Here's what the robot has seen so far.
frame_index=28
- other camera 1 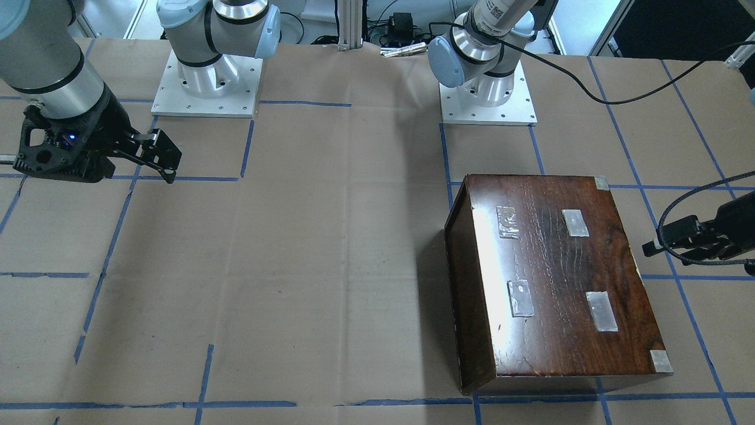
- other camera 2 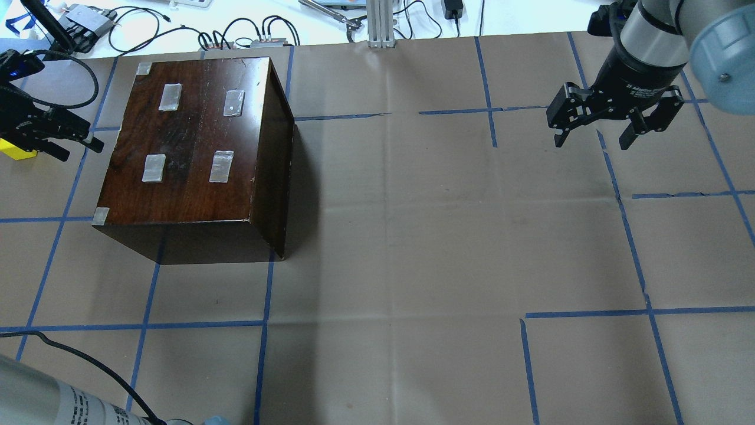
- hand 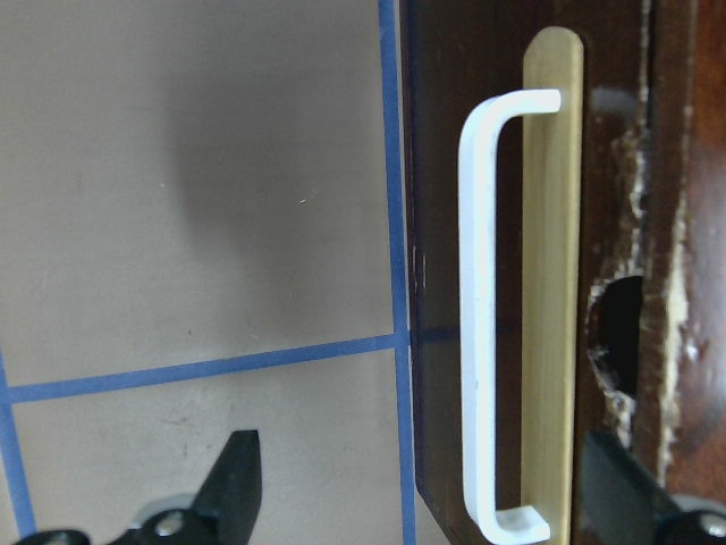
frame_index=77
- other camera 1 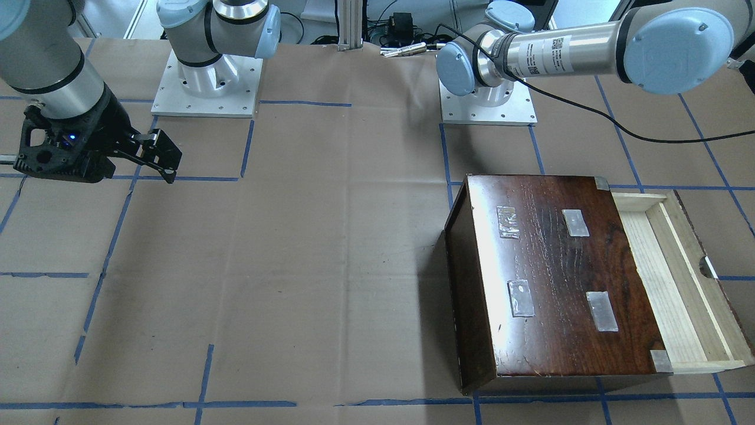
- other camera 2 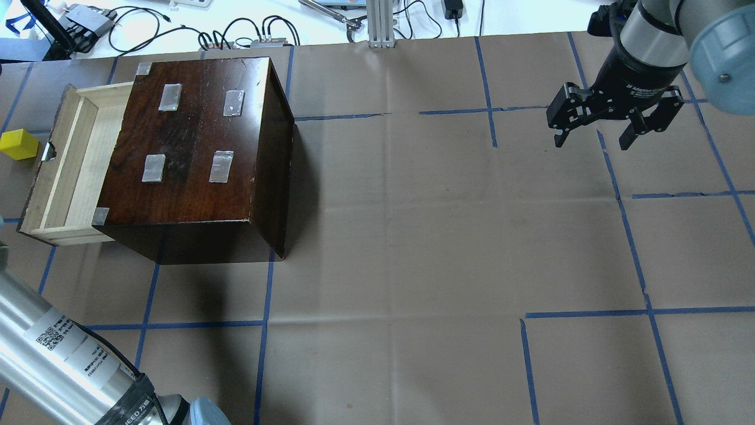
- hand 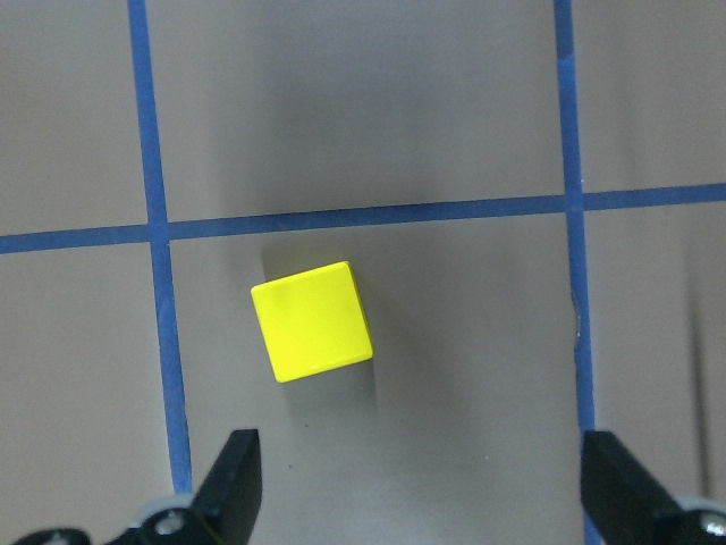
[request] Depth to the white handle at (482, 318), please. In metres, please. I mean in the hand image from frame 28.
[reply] Roughly 0.179 meters.
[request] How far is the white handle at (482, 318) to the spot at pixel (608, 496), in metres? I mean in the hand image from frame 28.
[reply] The distance is about 0.067 meters.
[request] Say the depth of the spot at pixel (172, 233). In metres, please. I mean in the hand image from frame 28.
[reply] 0.301 meters from the camera.
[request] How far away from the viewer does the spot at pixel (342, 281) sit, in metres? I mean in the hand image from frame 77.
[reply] Maybe 0.248 meters.
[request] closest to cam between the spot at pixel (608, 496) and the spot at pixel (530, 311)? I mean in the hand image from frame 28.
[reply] Pretty sure it's the spot at pixel (608, 496).
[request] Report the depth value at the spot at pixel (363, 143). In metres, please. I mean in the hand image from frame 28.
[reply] The camera is 0.323 meters from the spot at pixel (363, 143).
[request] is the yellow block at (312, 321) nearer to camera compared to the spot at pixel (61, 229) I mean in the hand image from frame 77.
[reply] yes
